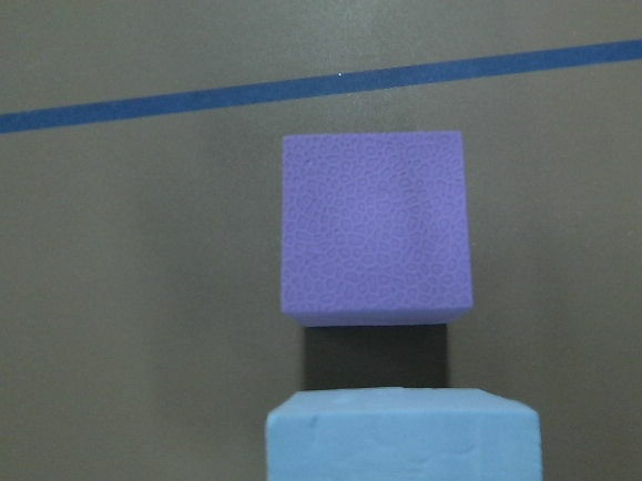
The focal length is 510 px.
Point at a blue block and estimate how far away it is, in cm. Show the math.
Position in the image: (404, 459)
Edges: (266, 459), (541, 459)
Apparent span = 541 - 266 = 275 px
True span: about 5.8 cm
Distance = focal length * true span / apparent span = 510 * 5.8 / 275 = 10.8 cm
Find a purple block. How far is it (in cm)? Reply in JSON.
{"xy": [374, 226], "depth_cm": 16.6}
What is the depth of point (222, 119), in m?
0.24
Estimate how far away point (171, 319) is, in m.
0.22
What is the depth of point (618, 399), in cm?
21.2
